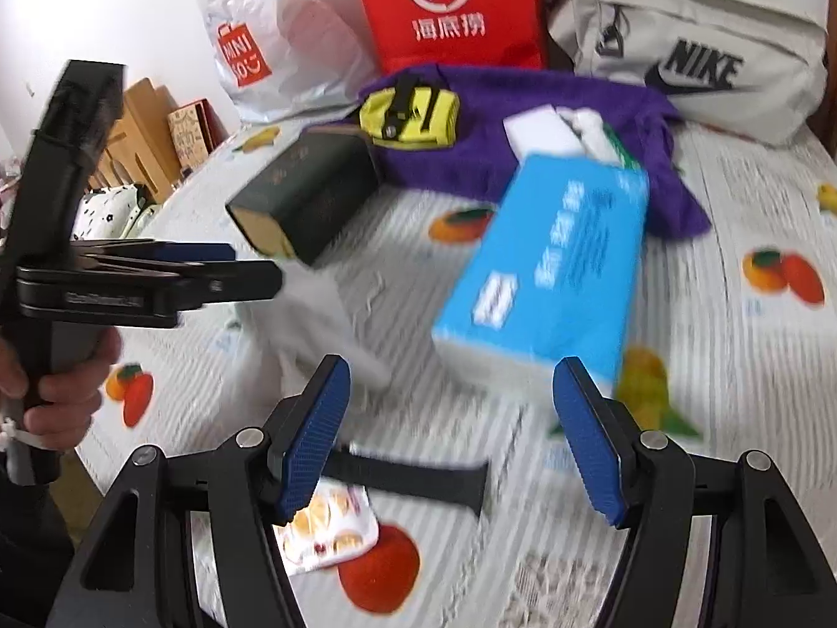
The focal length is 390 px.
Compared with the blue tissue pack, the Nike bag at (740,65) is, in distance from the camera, farther.
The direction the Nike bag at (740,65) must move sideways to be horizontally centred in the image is left.
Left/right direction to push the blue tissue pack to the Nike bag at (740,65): right.
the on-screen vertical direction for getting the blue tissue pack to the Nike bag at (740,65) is up
